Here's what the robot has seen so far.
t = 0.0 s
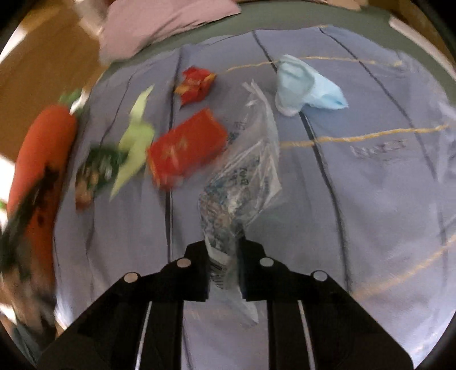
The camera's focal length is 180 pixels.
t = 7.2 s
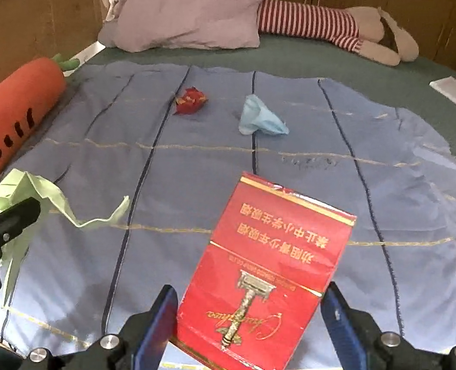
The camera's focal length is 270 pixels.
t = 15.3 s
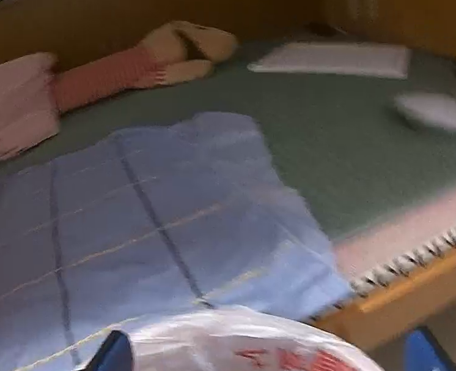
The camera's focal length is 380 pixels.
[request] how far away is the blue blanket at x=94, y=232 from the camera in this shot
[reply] approximately 22.5 inches
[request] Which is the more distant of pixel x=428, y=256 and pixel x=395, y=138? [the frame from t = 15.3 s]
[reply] pixel x=395, y=138
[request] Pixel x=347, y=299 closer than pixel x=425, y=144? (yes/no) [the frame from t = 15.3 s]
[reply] yes
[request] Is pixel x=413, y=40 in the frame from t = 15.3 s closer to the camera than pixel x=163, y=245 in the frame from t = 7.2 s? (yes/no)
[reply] no
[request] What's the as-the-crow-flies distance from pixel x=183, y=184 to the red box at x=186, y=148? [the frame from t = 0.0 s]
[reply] approximately 1.5 inches
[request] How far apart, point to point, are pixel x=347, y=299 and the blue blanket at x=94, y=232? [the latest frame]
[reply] approximately 15.5 inches
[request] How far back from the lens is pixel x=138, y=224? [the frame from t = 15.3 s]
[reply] approximately 22.2 inches
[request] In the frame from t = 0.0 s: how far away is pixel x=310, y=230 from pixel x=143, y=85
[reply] approximately 15.2 inches
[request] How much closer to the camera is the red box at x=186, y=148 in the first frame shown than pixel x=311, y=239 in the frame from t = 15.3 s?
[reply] 11.0 inches
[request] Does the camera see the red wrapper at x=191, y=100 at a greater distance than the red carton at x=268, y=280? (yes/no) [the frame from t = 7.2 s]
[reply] yes
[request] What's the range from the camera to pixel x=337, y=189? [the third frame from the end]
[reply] approximately 5.5 inches
